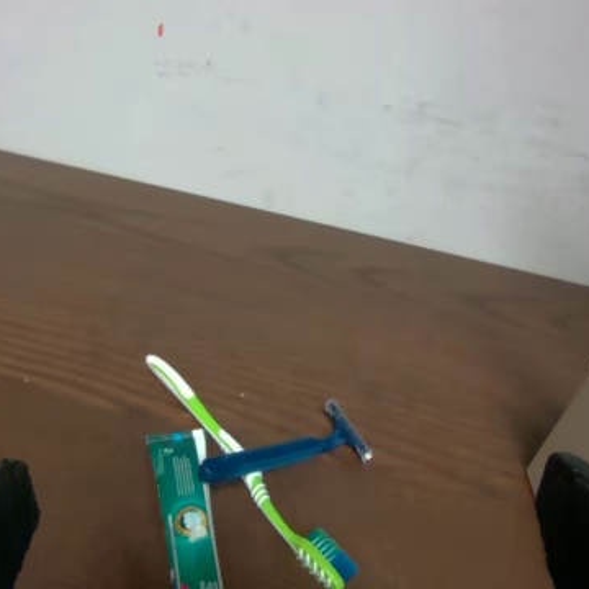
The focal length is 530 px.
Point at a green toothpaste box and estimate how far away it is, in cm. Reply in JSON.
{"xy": [177, 449], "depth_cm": 29.3}
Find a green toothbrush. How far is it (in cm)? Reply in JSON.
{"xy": [314, 548], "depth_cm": 26.0}
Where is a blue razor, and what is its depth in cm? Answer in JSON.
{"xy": [228, 467], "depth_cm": 28.6}
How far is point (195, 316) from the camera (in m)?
0.422
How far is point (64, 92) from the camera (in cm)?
58.3
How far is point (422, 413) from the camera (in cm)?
37.6
